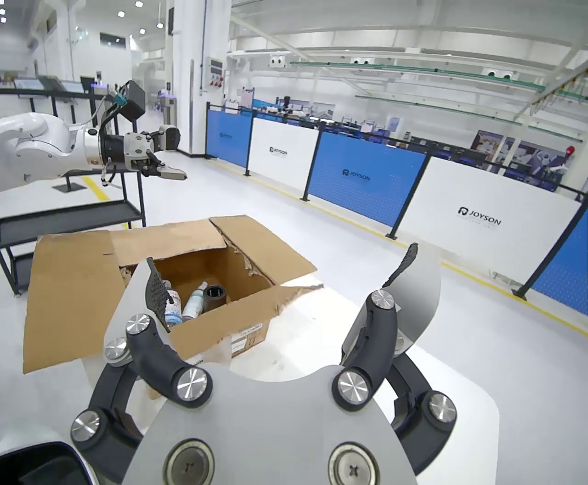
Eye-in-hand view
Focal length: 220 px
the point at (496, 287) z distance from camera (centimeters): 213.9
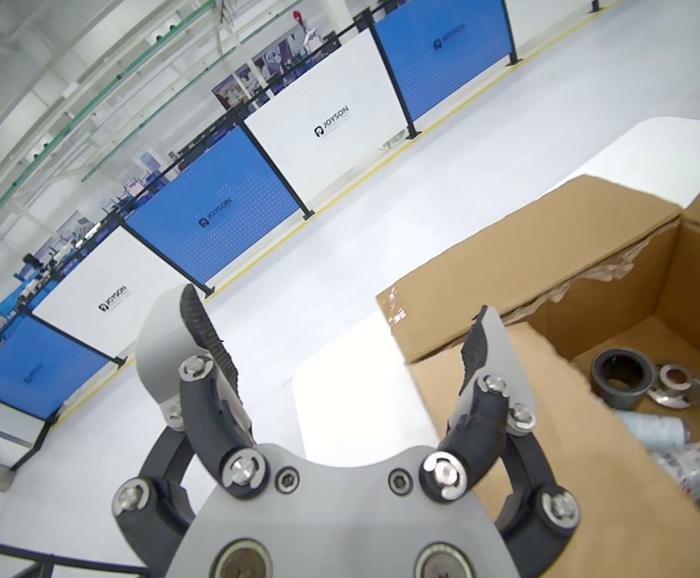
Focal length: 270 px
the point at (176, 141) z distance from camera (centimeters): 447.8
